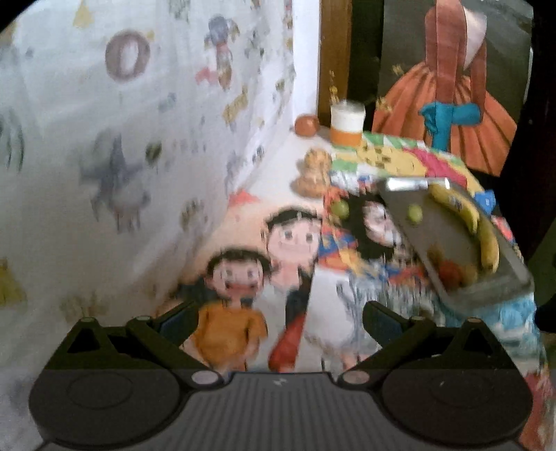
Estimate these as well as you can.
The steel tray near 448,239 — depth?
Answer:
roughly 34 centimetres
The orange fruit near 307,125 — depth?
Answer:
roughly 59 centimetres
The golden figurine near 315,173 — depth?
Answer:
roughly 39 centimetres
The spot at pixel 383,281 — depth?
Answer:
roughly 28 centimetres
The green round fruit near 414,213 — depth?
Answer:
roughly 36 centimetres
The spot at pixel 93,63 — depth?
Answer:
roughly 9 centimetres
